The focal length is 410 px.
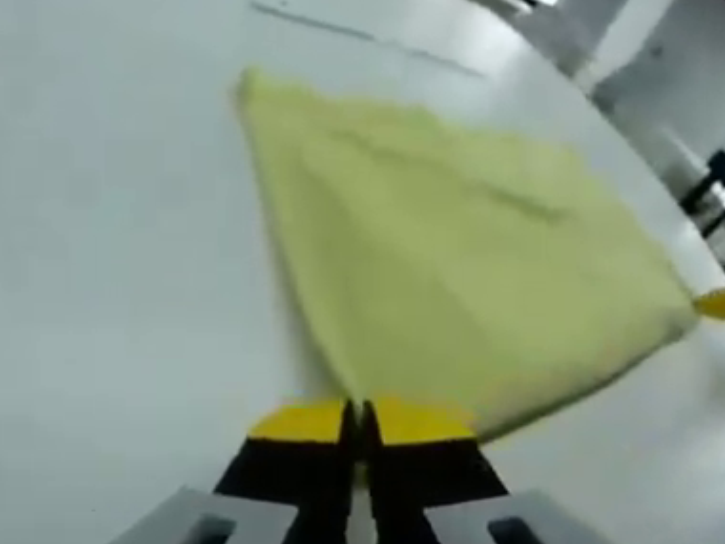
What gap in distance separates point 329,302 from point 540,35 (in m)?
2.697

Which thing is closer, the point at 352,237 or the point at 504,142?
the point at 352,237

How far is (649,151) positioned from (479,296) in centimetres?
473.6

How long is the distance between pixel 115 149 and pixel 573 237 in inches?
11.00

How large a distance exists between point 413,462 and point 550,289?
0.504 feet

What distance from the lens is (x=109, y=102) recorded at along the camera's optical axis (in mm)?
163

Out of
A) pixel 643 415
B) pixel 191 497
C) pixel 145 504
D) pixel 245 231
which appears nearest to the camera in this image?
pixel 191 497

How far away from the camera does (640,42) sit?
120.68 inches

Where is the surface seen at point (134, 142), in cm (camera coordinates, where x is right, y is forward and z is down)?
(-10.4, 15.7, -5.7)

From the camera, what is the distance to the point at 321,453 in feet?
0.287

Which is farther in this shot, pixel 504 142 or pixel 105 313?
pixel 504 142

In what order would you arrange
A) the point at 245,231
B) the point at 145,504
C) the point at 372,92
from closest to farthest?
the point at 145,504, the point at 245,231, the point at 372,92

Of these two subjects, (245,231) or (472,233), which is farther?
(472,233)

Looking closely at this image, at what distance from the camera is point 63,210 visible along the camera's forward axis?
12.2 centimetres

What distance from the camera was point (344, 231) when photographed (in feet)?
0.570

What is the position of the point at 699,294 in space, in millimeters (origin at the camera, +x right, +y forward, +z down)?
(391, 351, 40)

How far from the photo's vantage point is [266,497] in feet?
0.232

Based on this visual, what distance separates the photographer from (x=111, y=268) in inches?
4.77

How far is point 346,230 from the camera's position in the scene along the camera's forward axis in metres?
0.175

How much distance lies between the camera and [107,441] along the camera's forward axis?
0.298 feet

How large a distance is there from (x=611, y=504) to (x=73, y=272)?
24.5cm

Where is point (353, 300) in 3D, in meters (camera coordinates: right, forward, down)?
(-0.003, 0.156, 0.011)

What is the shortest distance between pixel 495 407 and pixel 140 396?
126 millimetres
